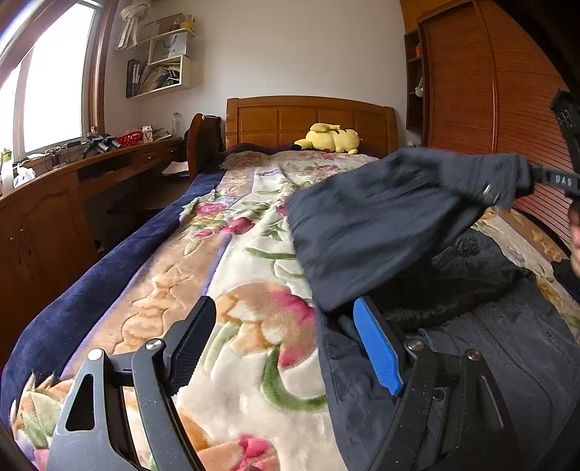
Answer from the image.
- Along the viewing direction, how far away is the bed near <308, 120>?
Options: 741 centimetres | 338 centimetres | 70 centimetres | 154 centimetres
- 154 centimetres
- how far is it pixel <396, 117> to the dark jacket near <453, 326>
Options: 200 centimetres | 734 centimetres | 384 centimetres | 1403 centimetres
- 200 centimetres
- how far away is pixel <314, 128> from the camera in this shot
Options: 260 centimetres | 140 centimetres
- 140 centimetres
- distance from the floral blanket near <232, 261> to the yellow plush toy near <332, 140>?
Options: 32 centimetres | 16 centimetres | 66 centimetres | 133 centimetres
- 133 centimetres
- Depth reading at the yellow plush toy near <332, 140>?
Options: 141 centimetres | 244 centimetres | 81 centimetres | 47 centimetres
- 141 centimetres
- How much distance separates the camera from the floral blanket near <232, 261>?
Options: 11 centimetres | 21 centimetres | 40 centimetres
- 40 centimetres
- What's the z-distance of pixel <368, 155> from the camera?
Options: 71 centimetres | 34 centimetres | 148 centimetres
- 148 centimetres
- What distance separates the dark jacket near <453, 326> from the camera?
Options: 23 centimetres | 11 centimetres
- 23 centimetres
